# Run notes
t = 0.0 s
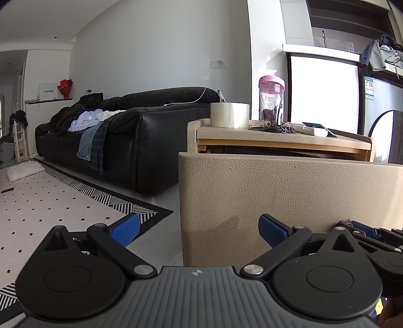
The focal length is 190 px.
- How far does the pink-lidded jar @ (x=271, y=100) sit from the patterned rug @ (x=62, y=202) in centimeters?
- It's about 122.3 cm.
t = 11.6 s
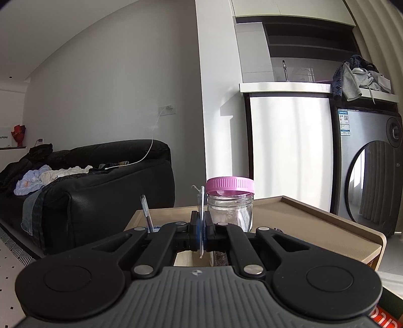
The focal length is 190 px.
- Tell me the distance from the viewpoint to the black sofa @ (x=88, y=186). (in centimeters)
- It's about 71.0 cm away.
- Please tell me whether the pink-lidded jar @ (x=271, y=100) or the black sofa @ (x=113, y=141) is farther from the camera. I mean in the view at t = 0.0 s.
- I'd go with the black sofa.
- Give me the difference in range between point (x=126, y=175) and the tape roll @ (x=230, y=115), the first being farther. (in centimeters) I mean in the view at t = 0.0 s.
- 63.7 cm farther.
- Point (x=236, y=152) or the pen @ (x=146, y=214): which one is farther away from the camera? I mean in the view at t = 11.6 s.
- Point (x=236, y=152), by depth.
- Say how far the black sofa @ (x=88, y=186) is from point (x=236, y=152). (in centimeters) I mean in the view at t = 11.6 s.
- Just about 81.0 cm.
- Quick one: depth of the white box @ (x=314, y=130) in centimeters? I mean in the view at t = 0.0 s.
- It's 31.7 cm away.
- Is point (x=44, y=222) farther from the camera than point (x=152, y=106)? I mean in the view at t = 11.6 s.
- nope
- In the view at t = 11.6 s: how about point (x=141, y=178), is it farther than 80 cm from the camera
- yep
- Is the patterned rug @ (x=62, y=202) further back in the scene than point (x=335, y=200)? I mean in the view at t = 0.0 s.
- yep
